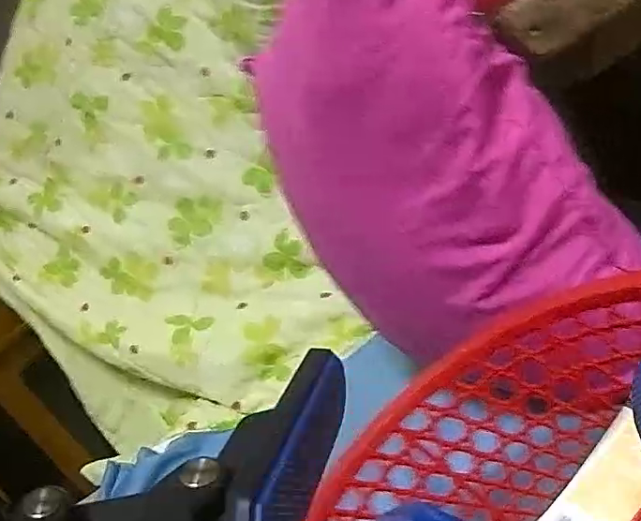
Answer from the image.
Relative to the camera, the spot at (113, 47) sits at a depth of 115 centimeters.
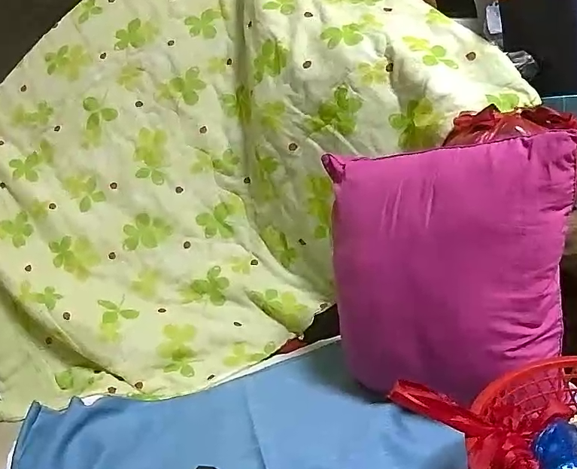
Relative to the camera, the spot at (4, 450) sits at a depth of 76 centimeters.
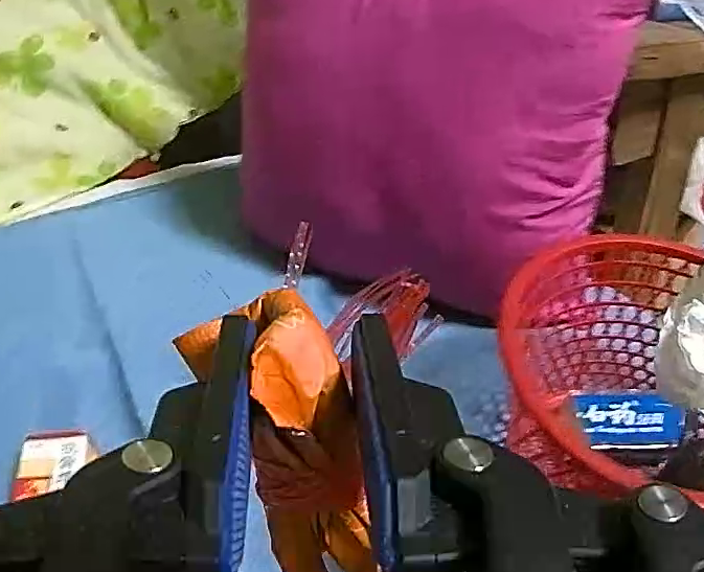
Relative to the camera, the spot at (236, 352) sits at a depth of 11 centimeters.
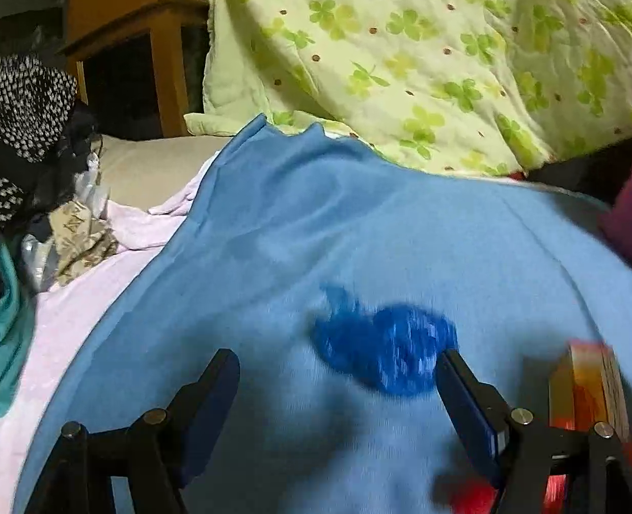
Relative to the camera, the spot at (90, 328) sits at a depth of 28 centimeters.
